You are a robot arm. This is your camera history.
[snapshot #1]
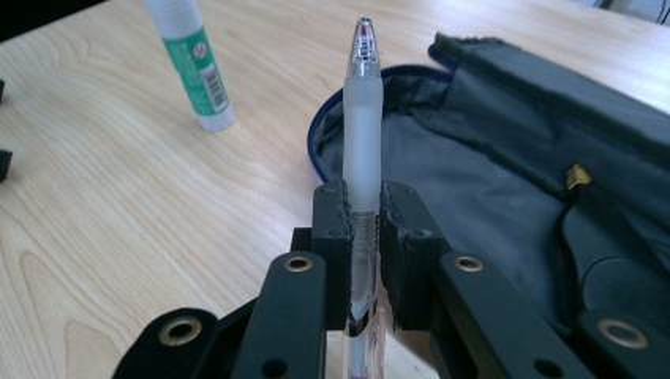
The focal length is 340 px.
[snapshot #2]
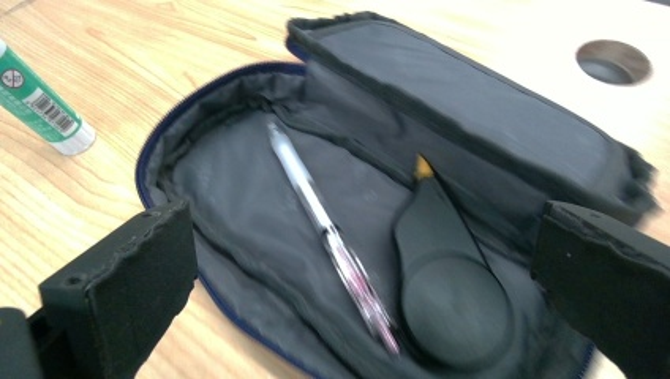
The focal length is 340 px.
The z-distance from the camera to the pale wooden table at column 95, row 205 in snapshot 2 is 20.9 centimetres.
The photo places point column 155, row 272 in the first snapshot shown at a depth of 18.2 centimetres.
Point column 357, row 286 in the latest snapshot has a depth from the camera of 16.3 centimetres.
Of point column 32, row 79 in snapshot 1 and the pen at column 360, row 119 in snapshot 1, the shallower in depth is the pen at column 360, row 119 in snapshot 1.
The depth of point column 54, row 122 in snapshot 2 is 20.6 centimetres.
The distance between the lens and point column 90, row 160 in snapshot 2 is 22.6 centimetres.
